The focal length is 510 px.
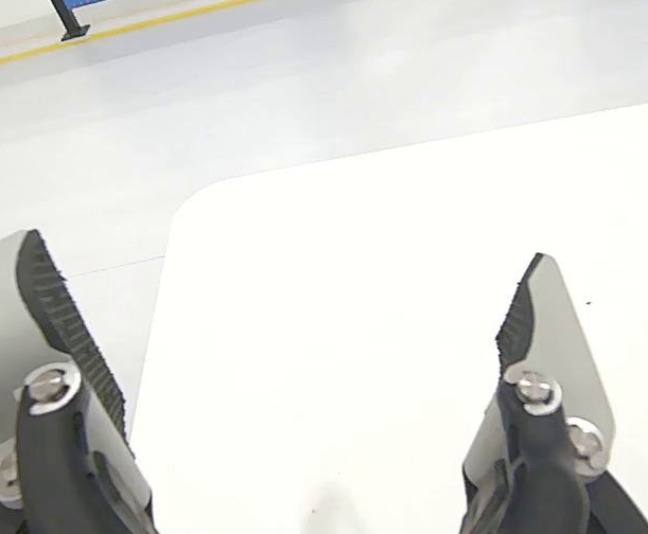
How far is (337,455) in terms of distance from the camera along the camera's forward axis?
27.4cm

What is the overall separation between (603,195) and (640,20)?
6.427 feet

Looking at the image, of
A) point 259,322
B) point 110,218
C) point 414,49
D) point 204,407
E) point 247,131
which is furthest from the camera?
point 414,49

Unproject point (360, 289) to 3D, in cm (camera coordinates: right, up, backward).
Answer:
(2.4, -1.5, -34.4)

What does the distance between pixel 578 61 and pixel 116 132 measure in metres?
1.664

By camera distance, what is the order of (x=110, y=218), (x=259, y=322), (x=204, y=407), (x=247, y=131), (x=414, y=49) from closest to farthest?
(x=204, y=407) → (x=259, y=322) → (x=110, y=218) → (x=247, y=131) → (x=414, y=49)

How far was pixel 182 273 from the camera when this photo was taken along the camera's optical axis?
379 millimetres

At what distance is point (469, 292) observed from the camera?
32.8 cm

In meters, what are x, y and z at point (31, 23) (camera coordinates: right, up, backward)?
(-1.460, 1.213, -2.434)

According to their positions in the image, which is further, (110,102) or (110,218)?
(110,102)

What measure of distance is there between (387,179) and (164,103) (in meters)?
1.755

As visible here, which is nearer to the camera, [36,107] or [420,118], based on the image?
[420,118]

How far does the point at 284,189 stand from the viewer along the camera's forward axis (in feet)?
1.387

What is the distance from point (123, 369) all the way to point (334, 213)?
961 millimetres

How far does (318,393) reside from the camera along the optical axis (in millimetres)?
299

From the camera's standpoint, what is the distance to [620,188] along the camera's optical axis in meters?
0.366

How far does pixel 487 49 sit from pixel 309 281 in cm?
181.2

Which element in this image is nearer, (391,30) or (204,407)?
(204,407)

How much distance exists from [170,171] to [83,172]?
331mm

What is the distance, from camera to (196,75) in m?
2.048

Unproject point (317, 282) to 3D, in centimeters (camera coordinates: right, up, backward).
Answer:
(-0.4, -1.1, -35.3)

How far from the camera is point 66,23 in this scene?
7.926 ft

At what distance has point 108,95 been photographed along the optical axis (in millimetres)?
2041
